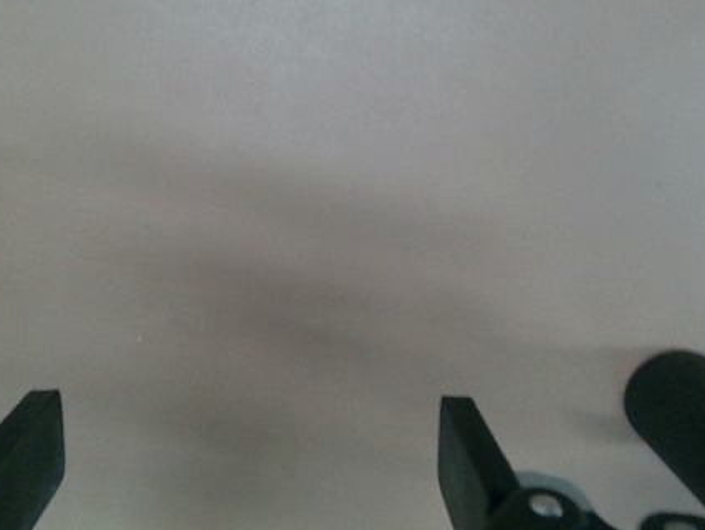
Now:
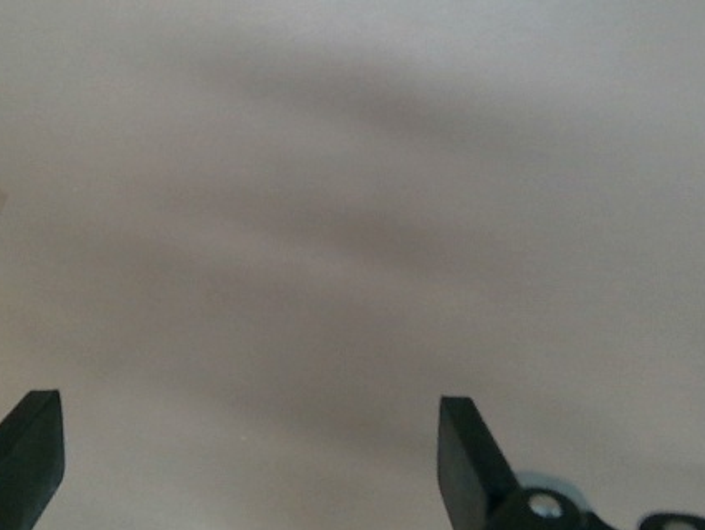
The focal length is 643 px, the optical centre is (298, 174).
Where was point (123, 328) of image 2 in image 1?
[16, 221]
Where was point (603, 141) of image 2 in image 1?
[480, 32]
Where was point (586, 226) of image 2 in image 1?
[467, 112]
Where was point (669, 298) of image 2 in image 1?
[540, 183]
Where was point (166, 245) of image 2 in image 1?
[65, 132]
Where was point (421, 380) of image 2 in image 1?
[316, 268]
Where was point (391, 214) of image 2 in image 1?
[289, 99]
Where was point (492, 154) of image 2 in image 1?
[382, 42]
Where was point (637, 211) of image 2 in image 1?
[512, 98]
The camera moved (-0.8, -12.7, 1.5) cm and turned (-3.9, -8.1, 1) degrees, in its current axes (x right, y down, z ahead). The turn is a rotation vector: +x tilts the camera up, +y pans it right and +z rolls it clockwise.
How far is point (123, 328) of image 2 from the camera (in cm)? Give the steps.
In image 1: (16, 221)
Lens distortion: small
With the camera's turn undone = (16, 221) rotated by (3.9, 8.1, -1) degrees = (120, 180)
Disparity in y = 180 - 328 = -148 px
Pixels from centre = 180 - 174 = 6 px
Depth = (focal length * move down - pixels from centre * move ahead) / disparity = (643 * (-12.7) - 6 * 1.5) / (-148) = (-8166.1 - 9) / (-148) = -8175.1 / (-148) = 55.2 cm
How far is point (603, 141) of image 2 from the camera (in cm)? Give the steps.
In image 1: (480, 32)
Lens distortion: small
With the camera's turn undone = (480, 32) rotated by (3.9, 8.1, -1) degrees = (584, -28)
Disparity in y = -28 - 141 = -169 px
Pixels from centre = -28 - 174 = -202 px
Depth = (focal length * move down - pixels from centre * move ahead) / disparity = (643 * (-12.7) - (-202) * 1.5) / (-169) = (-8166.1 - (-303)) / (-169) = -7863.1 / (-169) = 46.5 cm
